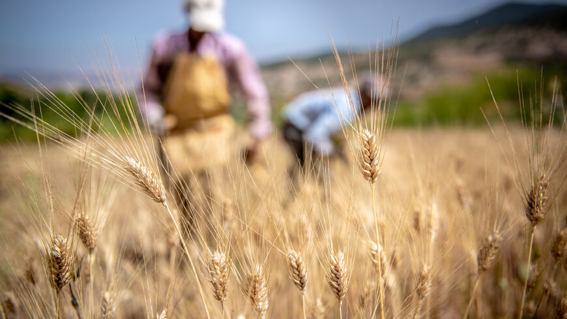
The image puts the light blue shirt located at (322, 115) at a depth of 1.70 m.
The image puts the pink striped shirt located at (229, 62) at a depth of 1.15 m.
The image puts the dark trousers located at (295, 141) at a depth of 1.92 m.
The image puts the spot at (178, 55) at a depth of 1.06 m.
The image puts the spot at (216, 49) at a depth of 1.11 m.
